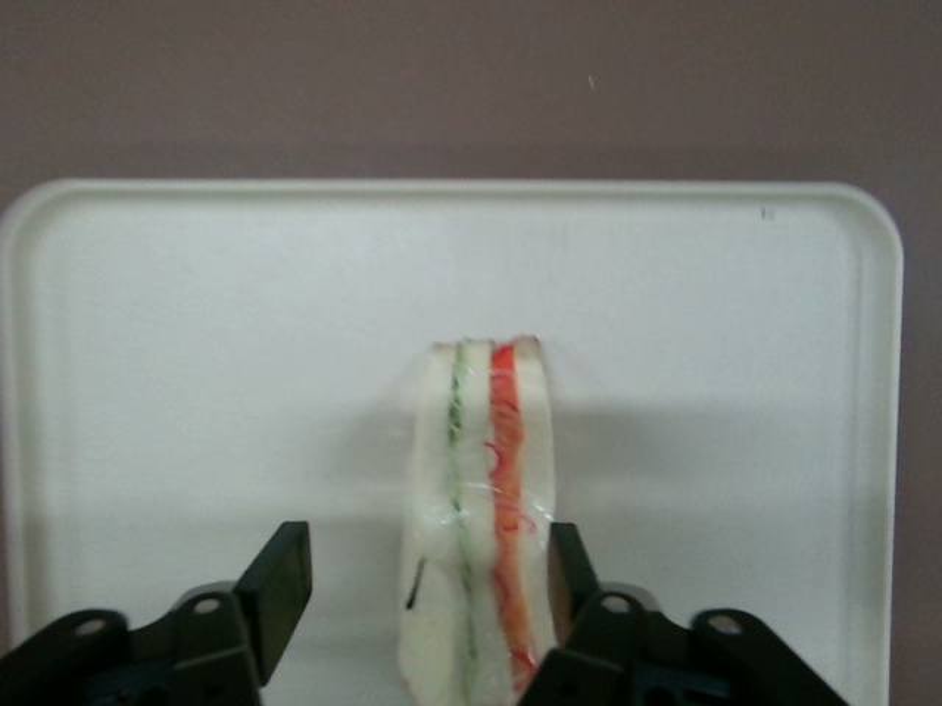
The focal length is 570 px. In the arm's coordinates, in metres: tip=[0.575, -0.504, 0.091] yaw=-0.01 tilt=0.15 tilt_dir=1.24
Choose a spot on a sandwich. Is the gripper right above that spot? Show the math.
Sandwich: at (479, 515)
Going straight down, the gripper lands at: (435, 499)
Gap right in the image ≈ 0.015 m
Gap up in the image ≈ -0.005 m
Image right, in the arm's axes = (cos(yaw), sin(yaw)) = (cos(-0.01), sin(-0.01)) = (1.000, -0.010)
Image up, in the arm's axes = (-sin(yaw), cos(yaw)) = (0.010, 1.000)
Move = gap right × image right + gap up × image up = 0.015 × (1.000, -0.010) + (-0.005) × (0.010, 1.000) = (0.015, -0.005) m
New position = tip + move = (0.575, -0.504) + (0.015, -0.005) = (0.590, -0.509) m
Length of the move = √(0.015² + (-0.005)²) = 0.016 m
Lined up (within 0.02 m)? 0.016 < 0.02, so yes
